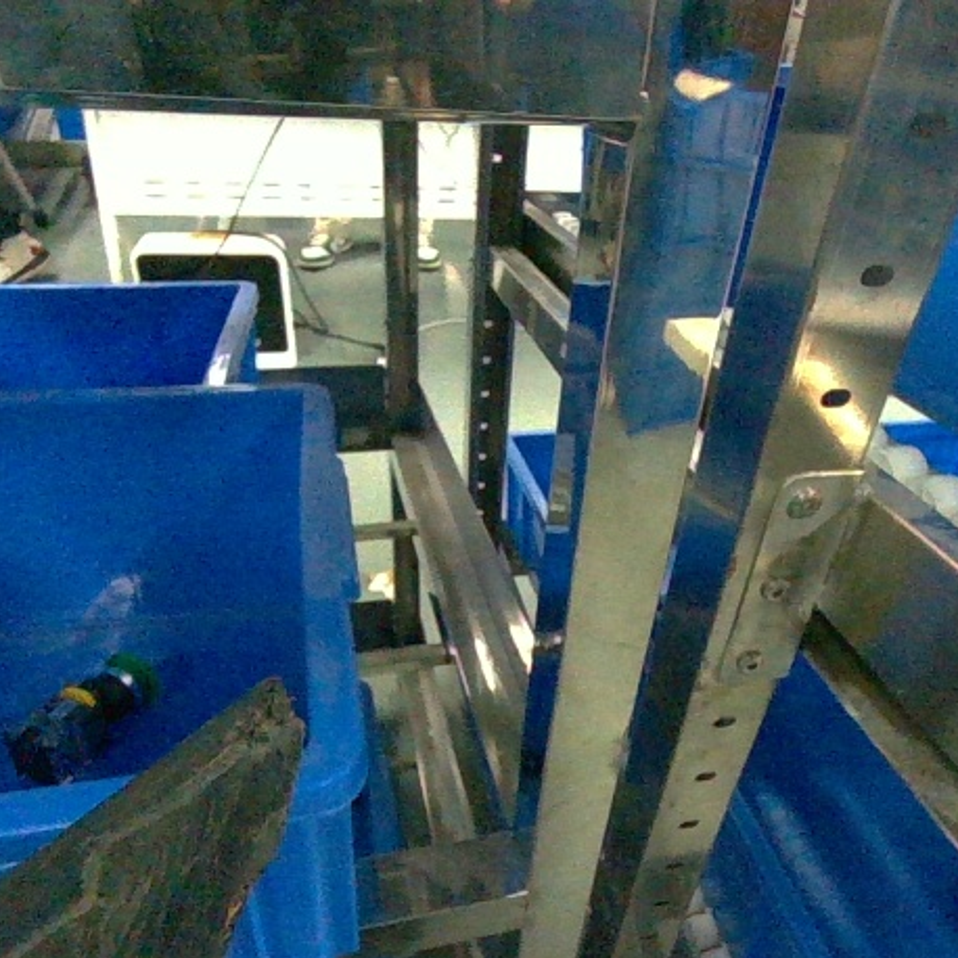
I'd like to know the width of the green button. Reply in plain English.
It measures about 4.1 cm.

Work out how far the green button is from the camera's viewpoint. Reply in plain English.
Depth: 47.3 cm.

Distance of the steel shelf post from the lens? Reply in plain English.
34.5 cm, roughly.

